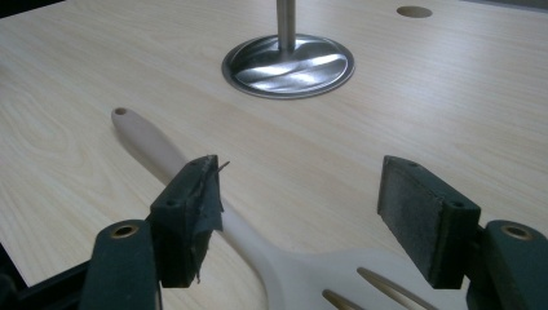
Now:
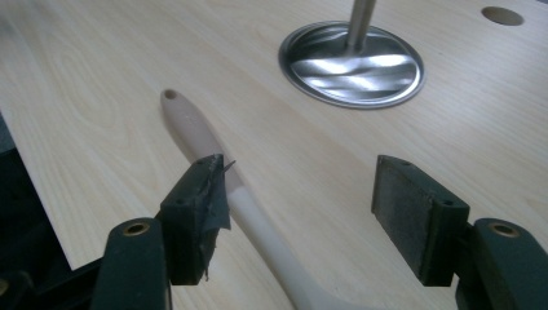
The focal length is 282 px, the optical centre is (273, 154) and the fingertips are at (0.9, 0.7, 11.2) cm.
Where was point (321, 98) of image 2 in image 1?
[263, 95]
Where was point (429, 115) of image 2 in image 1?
[366, 95]
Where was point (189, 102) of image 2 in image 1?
[139, 116]
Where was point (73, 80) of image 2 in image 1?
[23, 118]
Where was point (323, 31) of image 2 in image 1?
[261, 44]
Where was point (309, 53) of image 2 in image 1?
[250, 62]
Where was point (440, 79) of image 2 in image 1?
[368, 65]
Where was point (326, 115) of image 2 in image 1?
[271, 109]
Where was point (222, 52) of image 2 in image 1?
[170, 74]
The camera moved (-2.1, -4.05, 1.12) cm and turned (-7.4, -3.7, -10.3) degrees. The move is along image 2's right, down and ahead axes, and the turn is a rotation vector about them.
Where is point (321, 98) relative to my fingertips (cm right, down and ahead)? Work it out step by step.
Match in image 1: (263, 95)
Lens distortion: small
Corrected for the turn = (263, 95) rotated by (7.4, 3.7, 10.3) degrees = (296, 57)
Parallax in y = 57 − 98 = -41 px
Pixels from centre = 57 − 154 = -97 px
Depth = (focal length × move down − pixels from centre × move ahead) / parallax = (282 × (-4.05) − (-97) × 1.12) / (-41) = (-1142.1 − (-108.64)) / (-41) = -1033.46 / (-41) = 25.2 cm
Right of the camera = (x − centre x) × depth / focal length = (321 − 273) × 25.2 / 282 = 4.3 cm
Down from the camera = (y − centre y) × depth / focal length = (98 − 154) × 25.2 / 282 = -5.0 cm
Offset = (right, down, depth) − fingertips = (4.3, -5.0, 25.2) − (0.9, 0.7, 11.2) = (3.4, -5.7, 14.0) cm
Between the fingers? no
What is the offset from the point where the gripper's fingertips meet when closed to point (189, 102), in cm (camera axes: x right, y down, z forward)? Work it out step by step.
Match in image 1: (139, 116)
Lens distortion: small
Corrected for the turn = (139, 116) rotated by (7.4, 3.7, 10.3) degrees = (169, 58)
Parallax in y = 58 − 102 = -44 px
Pixels from centre = 58 − 154 = -96 px
Depth = (focal length × move down − pixels from centre × move ahead) / parallax = (282 × (-4.05) − (-96) × 1.12) / (-44) = (-1142.1 − (-107.52)) / (-44) = -1034.58 / (-44) = 23.5 cm
Right of the camera = (x − centre x) × depth / focal length = (189 − 273) × 23.5 / 282 = -7.0 cm
Down from the camera = (y − centre y) × depth / focal length = (102 − 154) × 23.5 / 282 = -4.3 cm
Offset = (right, down, depth) − fingertips = (-7.0, -4.3, 23.5) − (0.9, 0.7, 11.2) = (-7.9, -5.0, 12.3) cm
Between the fingers? no
